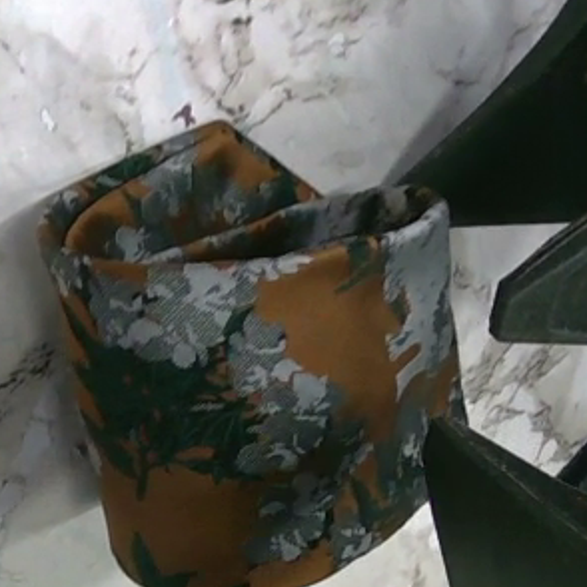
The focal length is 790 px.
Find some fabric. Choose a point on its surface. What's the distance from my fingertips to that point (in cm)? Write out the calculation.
Where the fingertips would meet: pixel (192, 438), depth ≈ 14.9 cm
Fabric: pixel (264, 338), depth ≈ 13.8 cm
Forward = object depth - fingertip depth = 13.8 - 14.9 = -1.1 cm
Right of the fingertips ≈ 1.3 cm
Down from the fingertips ≈ -1.9 cm
Distance = √(forward² + right² + down²) = √((-1.1)² + 1.3² + (-1.9)²) = 2.6 cm
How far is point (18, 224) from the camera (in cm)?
16.7
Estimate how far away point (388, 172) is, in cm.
25.0
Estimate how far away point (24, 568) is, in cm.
17.9
